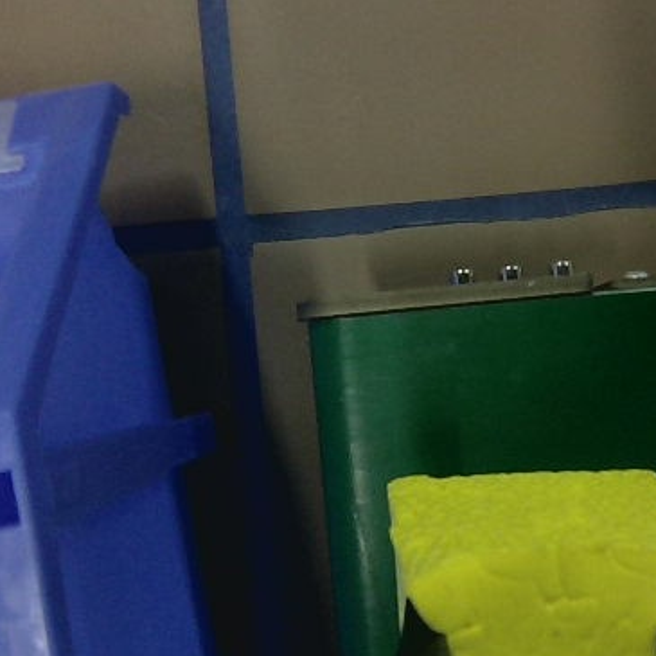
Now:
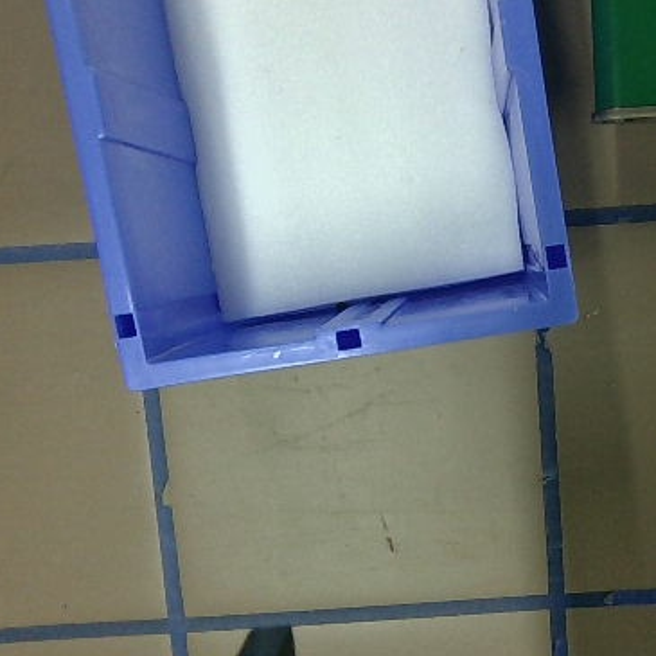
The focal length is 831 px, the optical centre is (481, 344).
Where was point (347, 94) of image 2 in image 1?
out of view
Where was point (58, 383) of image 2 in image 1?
out of view
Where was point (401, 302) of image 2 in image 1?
out of view
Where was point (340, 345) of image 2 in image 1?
out of view
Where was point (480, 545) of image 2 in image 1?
out of view
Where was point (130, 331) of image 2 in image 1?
out of view
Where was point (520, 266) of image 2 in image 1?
out of view
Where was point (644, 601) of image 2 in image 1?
out of view
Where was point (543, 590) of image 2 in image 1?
out of view
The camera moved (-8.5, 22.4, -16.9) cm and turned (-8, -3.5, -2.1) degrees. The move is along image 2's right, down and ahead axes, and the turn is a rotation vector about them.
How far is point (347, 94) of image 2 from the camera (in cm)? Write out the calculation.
In image 1: out of view, so can't triangulate
Depth by eye: about 44.4 cm
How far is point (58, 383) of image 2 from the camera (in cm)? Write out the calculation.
In image 1: out of view, so can't triangulate
Depth by eye: about 50.6 cm
